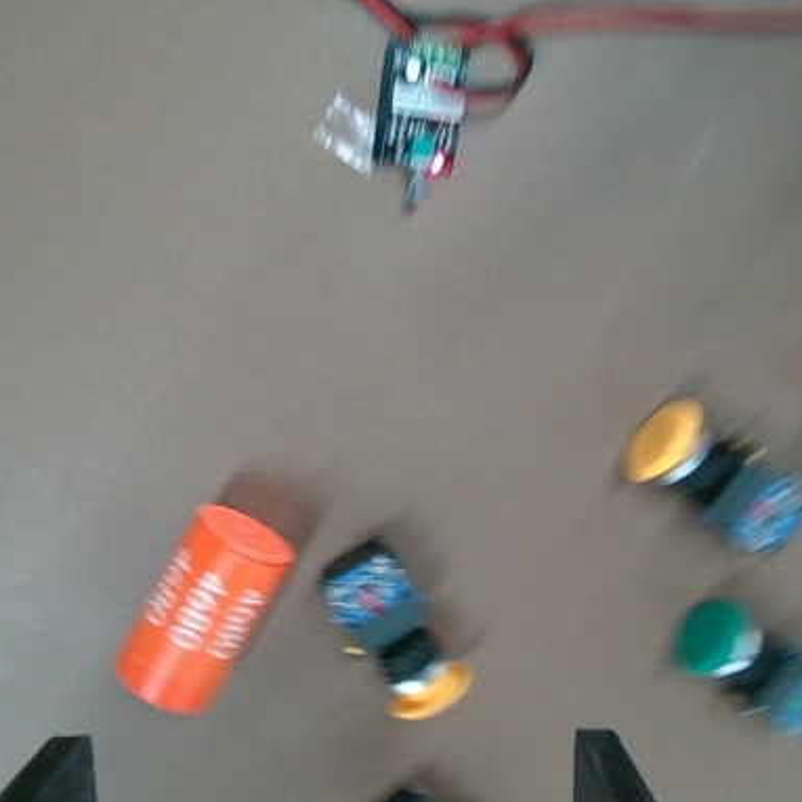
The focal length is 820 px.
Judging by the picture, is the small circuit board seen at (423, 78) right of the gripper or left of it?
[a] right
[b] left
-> [a] right
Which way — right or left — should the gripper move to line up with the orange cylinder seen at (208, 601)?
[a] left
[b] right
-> [a] left
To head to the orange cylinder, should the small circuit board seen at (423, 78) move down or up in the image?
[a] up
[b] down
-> [b] down
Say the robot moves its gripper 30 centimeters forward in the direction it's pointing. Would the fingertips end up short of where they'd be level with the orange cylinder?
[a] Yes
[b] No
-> [b] No
